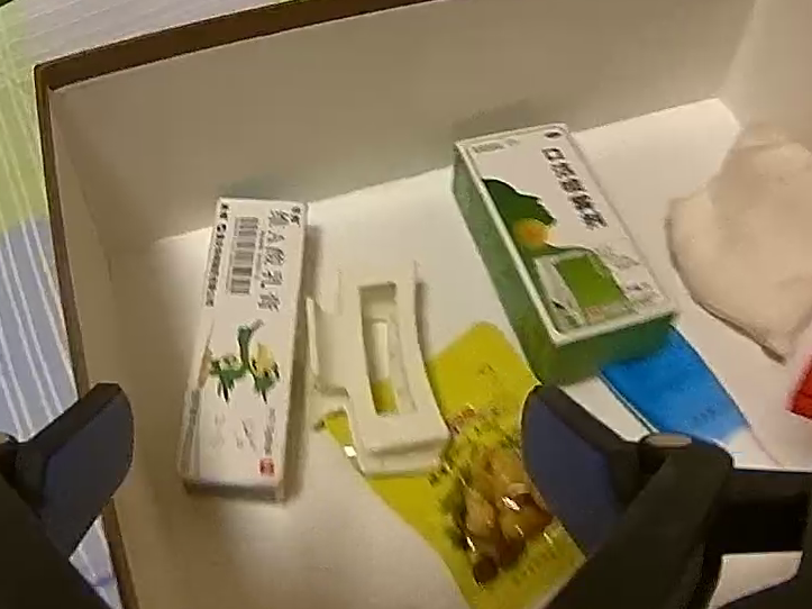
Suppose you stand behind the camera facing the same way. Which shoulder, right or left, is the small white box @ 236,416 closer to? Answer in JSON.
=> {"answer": "left"}
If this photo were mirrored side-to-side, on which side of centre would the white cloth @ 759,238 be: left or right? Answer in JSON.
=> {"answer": "left"}
